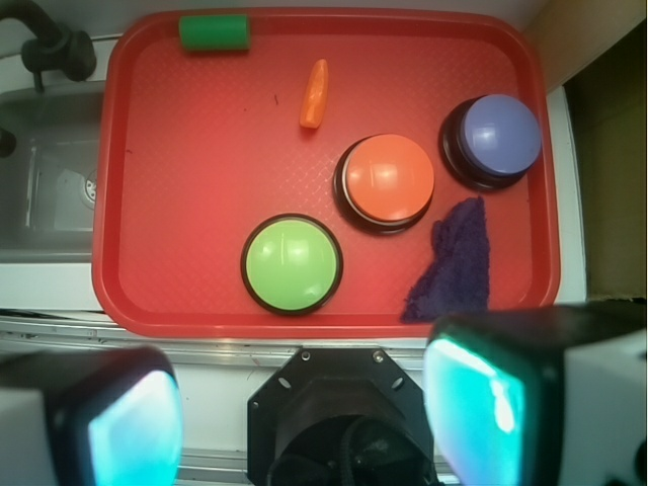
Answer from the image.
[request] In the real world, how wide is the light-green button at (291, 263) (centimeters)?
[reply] 7.9 centimeters.
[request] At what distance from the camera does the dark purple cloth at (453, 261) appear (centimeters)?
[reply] 27.4 centimeters.
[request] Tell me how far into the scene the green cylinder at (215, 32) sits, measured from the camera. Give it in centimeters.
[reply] 28.7 centimeters.
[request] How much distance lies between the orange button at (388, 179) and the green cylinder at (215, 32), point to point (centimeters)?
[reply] 20.2 centimeters.
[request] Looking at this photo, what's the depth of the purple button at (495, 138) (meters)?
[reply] 0.270 meters.
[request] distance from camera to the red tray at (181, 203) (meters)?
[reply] 0.294 meters.
